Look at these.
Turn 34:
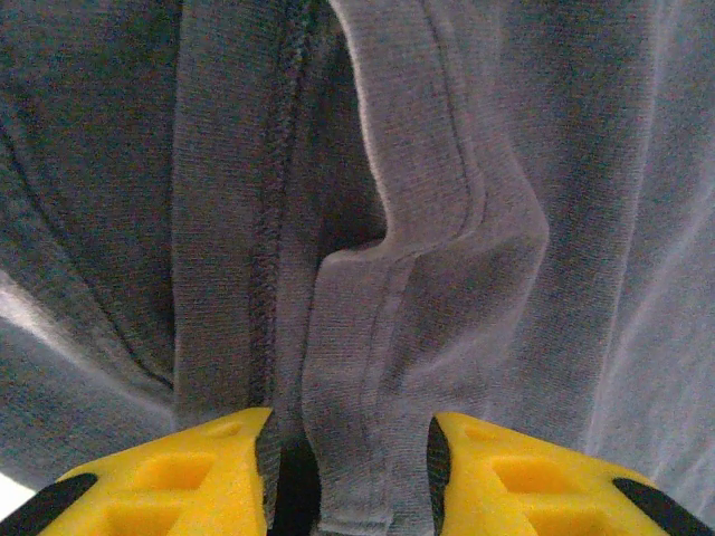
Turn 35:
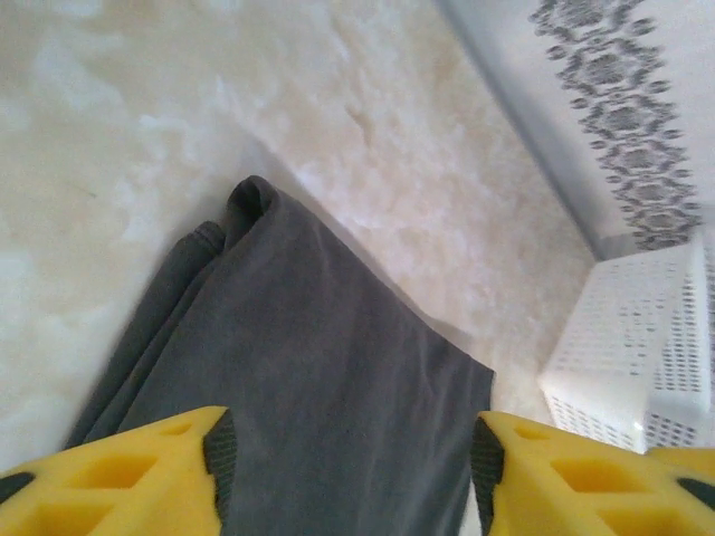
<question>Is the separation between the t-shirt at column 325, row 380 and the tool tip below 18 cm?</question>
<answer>yes</answer>
